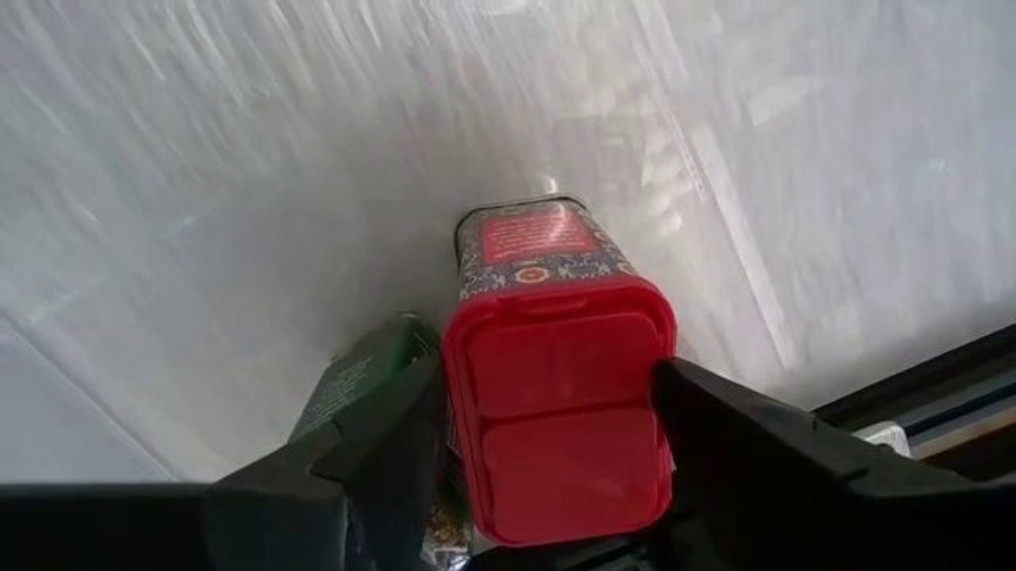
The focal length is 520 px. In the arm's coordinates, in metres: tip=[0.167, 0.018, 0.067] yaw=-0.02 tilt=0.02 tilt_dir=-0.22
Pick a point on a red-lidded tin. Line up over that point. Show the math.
Red-lidded tin: at (556, 397)
Going straight down, the gripper lands at: (558, 376)
Error right in the image ≈ -0.001 m
Error up in the image ≈ 0.000 m
Image right, in the arm's axes = (cos(yaw), sin(yaw)) = (cos(-0.02), sin(-0.02)) = (1.000, -0.020)
Image up, in the arm's axes = (-sin(yaw), cos(yaw)) = (0.020, 1.000)
Move = error right * image right + error up * image up = -0.001 * (1.000, -0.020) + 0.000 * (0.020, 1.000) = (-0.001, 0.000) m
Target = tip + move = (0.167, 0.018) + (-0.001, 0.000) = (0.166, 0.018) m
Length of the move = sqrt((-0.001)^2 + 0.000^2) = 0.001 m
Lined up already (within 0.02 m)? 0.001 < 0.02, so yes
